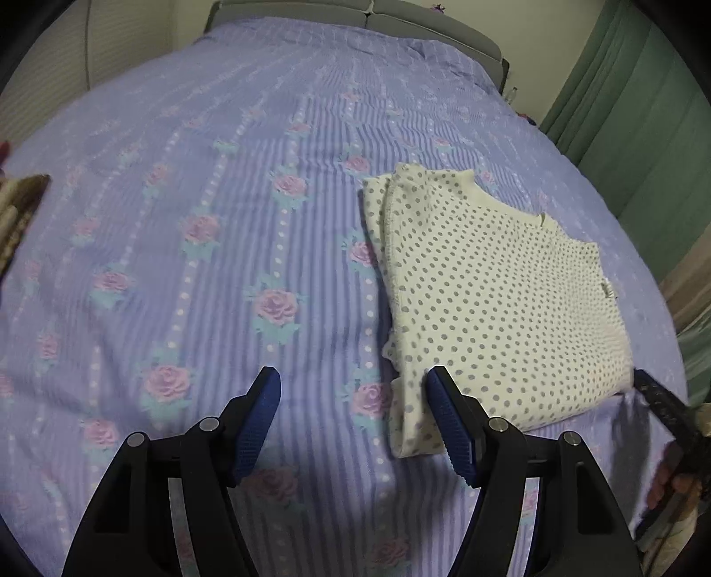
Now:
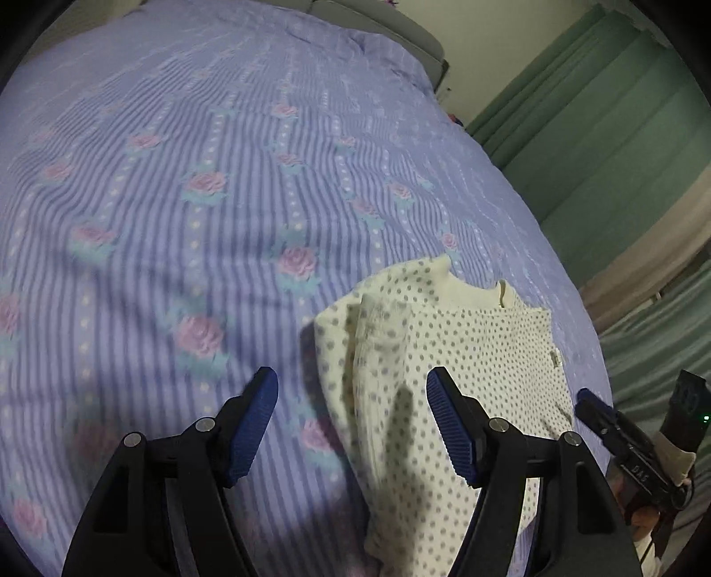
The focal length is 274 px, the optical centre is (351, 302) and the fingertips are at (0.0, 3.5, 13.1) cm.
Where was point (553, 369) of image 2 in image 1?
[605, 299]
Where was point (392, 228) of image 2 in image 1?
[429, 158]
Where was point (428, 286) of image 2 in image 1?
[456, 188]
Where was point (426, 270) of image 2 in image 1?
[452, 175]
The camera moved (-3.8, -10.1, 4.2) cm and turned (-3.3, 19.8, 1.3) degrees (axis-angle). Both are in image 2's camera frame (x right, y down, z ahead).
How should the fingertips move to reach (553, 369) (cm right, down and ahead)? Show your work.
In image 1: (605, 299)
Lens distortion: too large to triangulate
Estimated depth ≈ 24.2 cm
Right of the camera ≈ 23.1 cm
Down from the camera ≈ 7.7 cm
Offset = (right, down, depth) - fingertips = (23.1, 7.7, 24.2) - (0.0, 3.5, 13.1) = (23.1, 4.2, 11.1) cm
Would closing now pinch that exact spot? no
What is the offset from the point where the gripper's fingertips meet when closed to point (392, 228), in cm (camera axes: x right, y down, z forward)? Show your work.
In image 1: (429, 158)
Lens distortion: too large to triangulate
Estimated depth ≈ 19.5 cm
Right of the camera ≈ 3.1 cm
Down from the camera ≈ -5.4 cm
Offset = (right, down, depth) - fingertips = (3.1, -5.4, 19.5) - (0.0, 3.5, 13.1) = (3.1, -8.9, 6.4) cm
Would closing now pinch that exact spot? no
